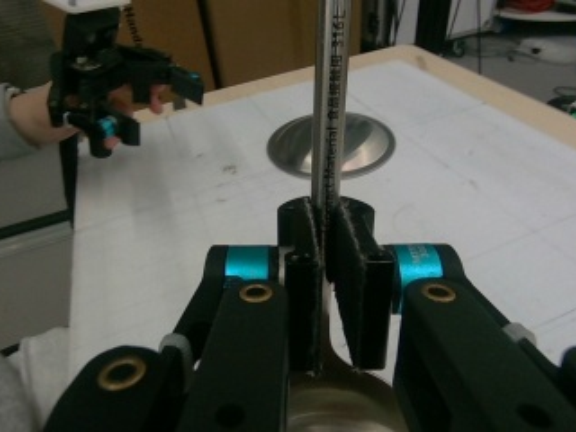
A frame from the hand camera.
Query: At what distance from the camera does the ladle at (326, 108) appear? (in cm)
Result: approximately 9.1 cm
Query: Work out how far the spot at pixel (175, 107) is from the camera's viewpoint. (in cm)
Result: approximately 61.8 cm
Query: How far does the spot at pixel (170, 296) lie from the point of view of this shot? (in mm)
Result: approximately 307 mm
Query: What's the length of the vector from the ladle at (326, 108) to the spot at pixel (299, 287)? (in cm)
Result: approximately 4.1 cm
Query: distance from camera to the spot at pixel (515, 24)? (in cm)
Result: approximately 255.4 cm
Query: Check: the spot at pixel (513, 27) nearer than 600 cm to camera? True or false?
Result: true
